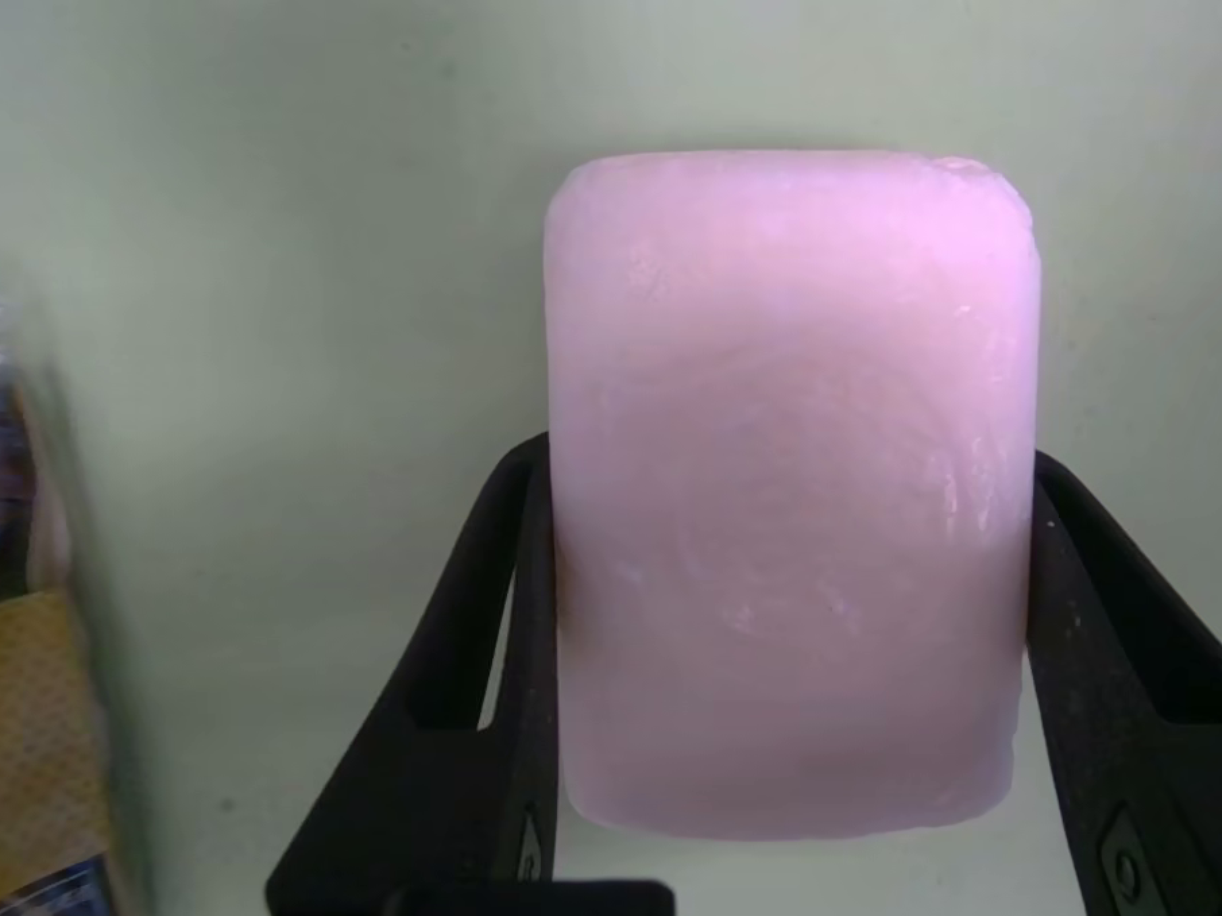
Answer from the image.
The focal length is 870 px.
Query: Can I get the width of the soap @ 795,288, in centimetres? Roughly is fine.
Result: 6 centimetres
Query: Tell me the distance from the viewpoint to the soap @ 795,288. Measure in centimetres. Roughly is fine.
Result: 11 centimetres
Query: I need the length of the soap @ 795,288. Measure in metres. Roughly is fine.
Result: 0.09 metres
